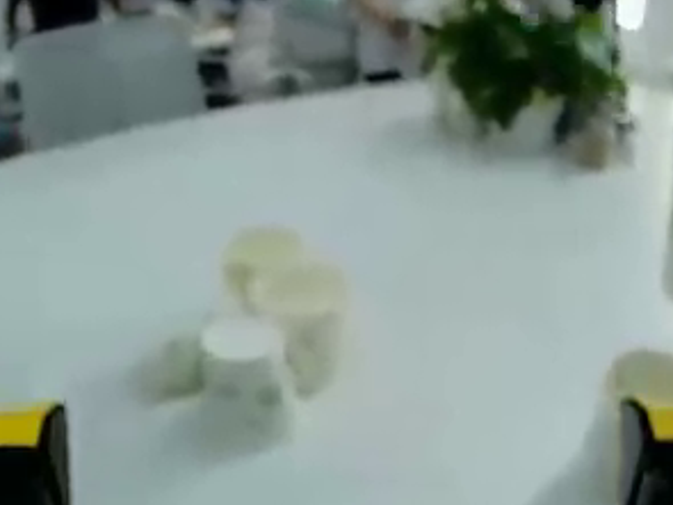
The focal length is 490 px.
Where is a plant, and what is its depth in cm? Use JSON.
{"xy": [503, 60], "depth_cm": 77.0}
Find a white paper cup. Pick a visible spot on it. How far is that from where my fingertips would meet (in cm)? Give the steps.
Where the fingertips would meet: at (320, 389), depth ≈ 12.4 cm
White paper cup: at (306, 295), depth ≈ 34.2 cm
Forward = object depth - fingertip depth = 34.2 - 12.4 = 21.8 cm
Right of the fingertips ≈ -1.4 cm
Down from the fingertips ≈ 1.6 cm
Straight-line distance = sqrt(forward^2 + right^2 + down^2) = sqrt(21.8^2 + (-1.4)^2 + 1.6^2) = 21.9 cm
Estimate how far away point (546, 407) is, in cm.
32.7
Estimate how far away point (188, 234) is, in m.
0.587
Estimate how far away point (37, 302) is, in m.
0.445
